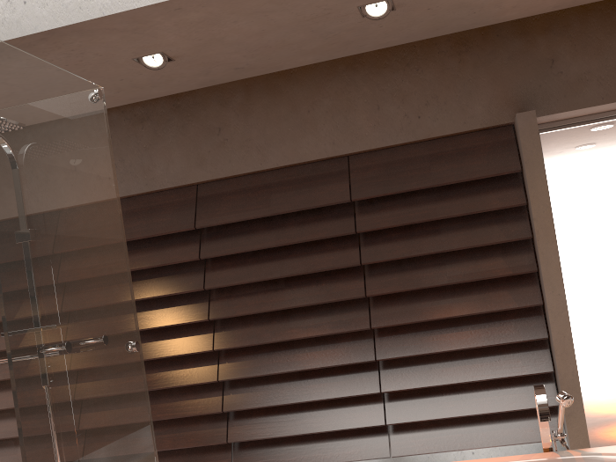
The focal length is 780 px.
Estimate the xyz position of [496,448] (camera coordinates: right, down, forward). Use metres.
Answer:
(1.11, 1.27, 4.51)

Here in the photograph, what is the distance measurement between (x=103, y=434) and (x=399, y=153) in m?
2.57

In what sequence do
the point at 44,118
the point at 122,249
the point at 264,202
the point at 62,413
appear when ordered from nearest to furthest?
the point at 62,413 → the point at 44,118 → the point at 122,249 → the point at 264,202

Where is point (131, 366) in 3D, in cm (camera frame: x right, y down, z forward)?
(-71, 54, 311)

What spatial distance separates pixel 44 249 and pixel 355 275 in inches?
91.4

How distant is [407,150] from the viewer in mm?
4668

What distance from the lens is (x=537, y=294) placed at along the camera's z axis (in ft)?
14.3

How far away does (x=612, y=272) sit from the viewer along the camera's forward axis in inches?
181

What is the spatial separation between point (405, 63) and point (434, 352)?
1692 millimetres

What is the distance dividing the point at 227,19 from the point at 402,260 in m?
1.77

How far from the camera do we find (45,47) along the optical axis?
359 cm

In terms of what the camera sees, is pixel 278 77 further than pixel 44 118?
Yes

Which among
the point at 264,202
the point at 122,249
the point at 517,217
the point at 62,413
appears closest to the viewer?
the point at 62,413

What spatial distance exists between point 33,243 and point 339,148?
2439mm

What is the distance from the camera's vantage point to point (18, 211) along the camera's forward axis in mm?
2534

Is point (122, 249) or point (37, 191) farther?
point (122, 249)

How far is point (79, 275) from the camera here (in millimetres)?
2843

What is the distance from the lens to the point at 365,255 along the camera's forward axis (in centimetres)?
458

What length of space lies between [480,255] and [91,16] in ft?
8.04

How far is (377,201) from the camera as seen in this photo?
183 inches

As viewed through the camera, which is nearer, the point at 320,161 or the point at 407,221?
the point at 407,221

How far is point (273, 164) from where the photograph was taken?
4783 millimetres

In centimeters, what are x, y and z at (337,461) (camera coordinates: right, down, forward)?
(17, 136, 454)
